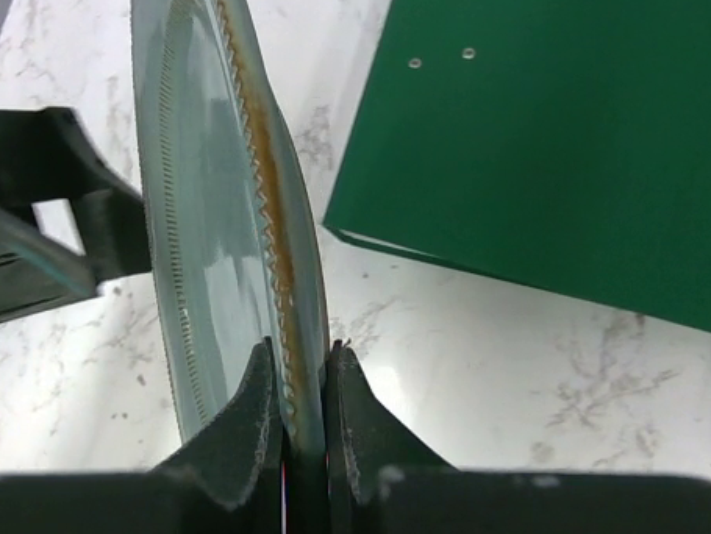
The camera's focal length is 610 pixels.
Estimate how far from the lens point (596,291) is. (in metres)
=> 0.373
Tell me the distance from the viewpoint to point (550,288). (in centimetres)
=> 37.5
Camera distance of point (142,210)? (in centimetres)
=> 31.3
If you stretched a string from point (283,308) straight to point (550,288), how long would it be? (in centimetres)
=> 30.2
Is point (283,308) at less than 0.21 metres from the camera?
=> Yes.
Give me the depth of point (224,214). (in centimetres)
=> 20.8
